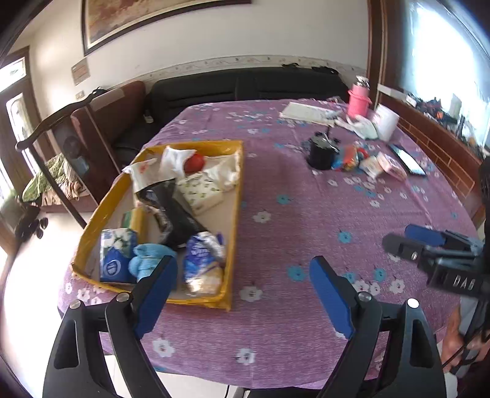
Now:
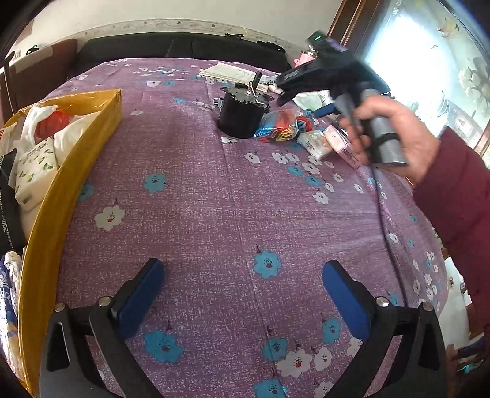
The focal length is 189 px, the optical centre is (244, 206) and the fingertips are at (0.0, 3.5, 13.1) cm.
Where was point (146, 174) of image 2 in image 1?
[276, 194]
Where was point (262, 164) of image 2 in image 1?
[338, 186]
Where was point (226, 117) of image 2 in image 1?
[313, 157]
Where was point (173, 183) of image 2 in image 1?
[292, 199]
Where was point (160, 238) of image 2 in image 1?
[292, 225]
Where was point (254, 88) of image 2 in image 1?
[327, 134]
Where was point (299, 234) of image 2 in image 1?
[361, 223]
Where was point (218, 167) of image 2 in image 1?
[315, 190]
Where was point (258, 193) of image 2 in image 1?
[338, 203]
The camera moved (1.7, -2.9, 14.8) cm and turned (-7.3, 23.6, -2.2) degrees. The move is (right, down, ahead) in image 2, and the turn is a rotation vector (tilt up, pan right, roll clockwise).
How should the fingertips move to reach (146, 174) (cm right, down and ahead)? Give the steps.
Same point in image 1: (276, 194)
Lens distortion: too large to triangulate
Depth: about 15.5 cm
Right of the camera: about -9.0 cm
Down from the camera: about -2.9 cm
From the fingertips = (right, down, depth) - fingertips = (-9.0, -2.9, 15.5) - (0.0, 3.5, 13.1) = (-9.0, -6.4, 2.4) cm
Between the fingers? no
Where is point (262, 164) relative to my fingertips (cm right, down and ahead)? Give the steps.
Same point in image 1: (338, 186)
Lens distortion: small
With the camera's turn undone = (338, 186) rotated by (7.3, -23.6, 2.2) degrees = (255, 166)
Shift in x = 255 - 262 = -7 px, too small to triangulate
Depth: about 21.2 cm
Right of the camera = (x - centre x) * depth / focal length = (262 - 244) * 21.2 / 189 = 2.0 cm
Down from the camera = (y - centre y) * depth / focal length = (164 - 206) * 21.2 / 189 = -4.7 cm
From the fingertips = (right, down, depth) - fingertips = (2.0, -4.7, 21.2) - (0.0, 3.5, 13.1) = (2.0, -8.2, 8.1) cm
Between the fingers? no
